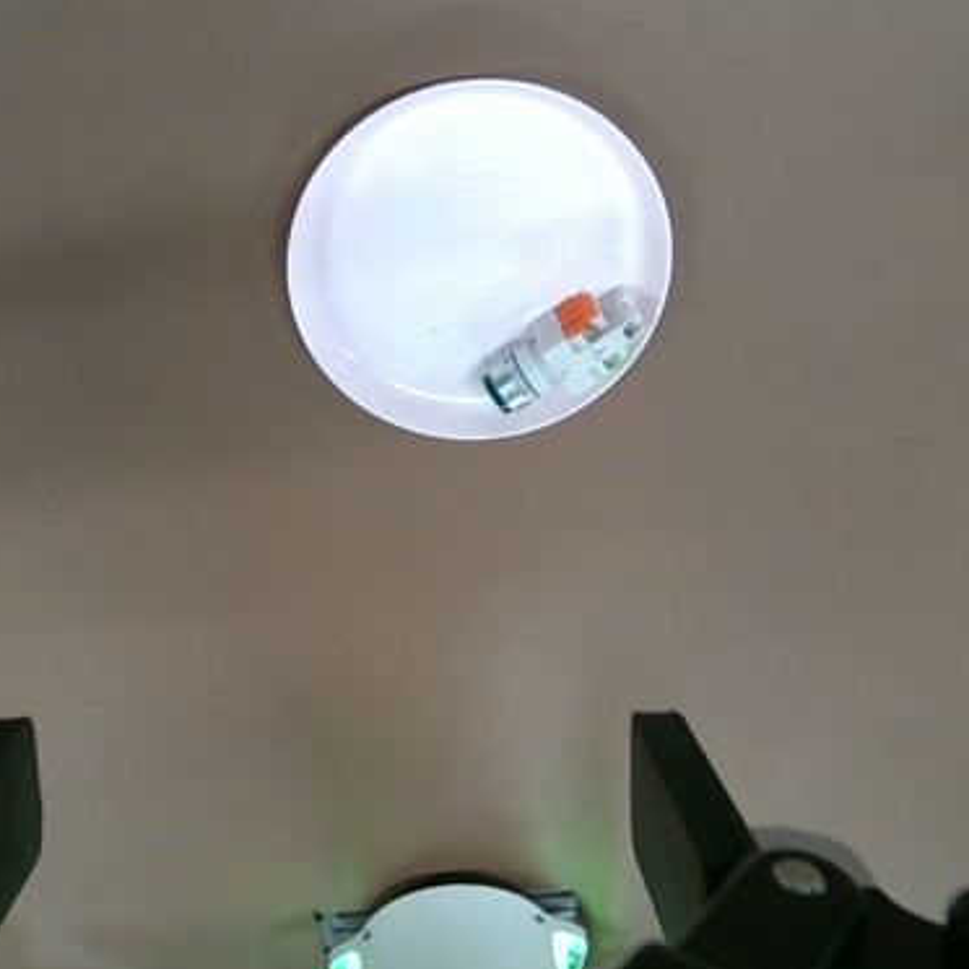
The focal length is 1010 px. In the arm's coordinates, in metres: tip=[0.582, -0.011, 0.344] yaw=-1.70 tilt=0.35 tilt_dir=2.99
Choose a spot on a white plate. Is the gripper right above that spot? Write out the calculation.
White plate: at (479, 201)
Going straight down, the gripper lands at: (374, 168)
Gap right in the picture ≈ 0.050 m
Gap up in the picture ≈ -0.017 m
Picture right, in the arm's axes = (cos(yaw), sin(yaw)) = (cos(-1.70), sin(-1.70)) = (-0.129, -0.992)
Picture up, in the arm's axes = (-sin(yaw), cos(yaw)) = (0.992, -0.129)
Move = gap right * picture right + gap up * picture up = 0.050 * (-0.129, -0.992) + (-0.017) * (0.992, -0.129) = (-0.023, -0.047) m
Target = tip + move = (0.582, -0.011) + (-0.023, -0.047) = (0.559, -0.058) m
Distance to move = sqrt((-0.023)^2 + (-0.047)^2) = 0.052 m
Lined up (within 0.02 m)? 0.052 >= 0.02, so no
